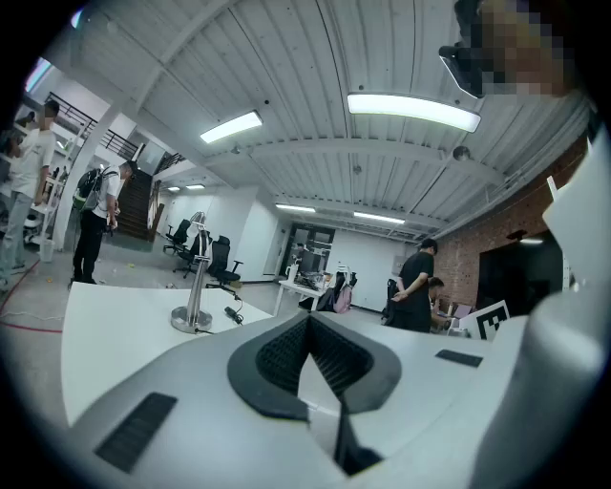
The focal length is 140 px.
**Question:** Measured from the camera, is the point at (x=259, y=161) farther than the slim silver desk lamp located at (x=194, y=287)? Yes or no?
**Answer:** yes

**Question:** Measured from the camera, is the point at (x=250, y=183) farther than the point at (x=256, y=302)? Yes or no?
**Answer:** yes

**Question:** Measured from the camera, is the point at (x=196, y=166) farther than the point at (x=264, y=154)? Yes or no?
**Answer:** yes

**Question:** Measured from the camera, is the point at (x=311, y=196) farther than the point at (x=401, y=169)? Yes or no?
**Answer:** yes

**Question:** What distance is there between the point at (x=311, y=196) and the slim silver desk lamp located at (x=194, y=287) in feet?
**Answer:** 12.3 feet

**Question:** What distance is there between the point at (x=264, y=154) and the point at (x=256, y=302) in feet?
**Answer:** 9.6 feet

**Question:** Estimate how far the point at (x=401, y=169) lies from the point at (x=250, y=183) in the physical scene. (in feet)
**Answer:** 12.2 feet

**Question:** In the actual world, the point at (x=196, y=166) is how far from the point at (x=259, y=161) in feet?
**Answer:** 6.2 feet

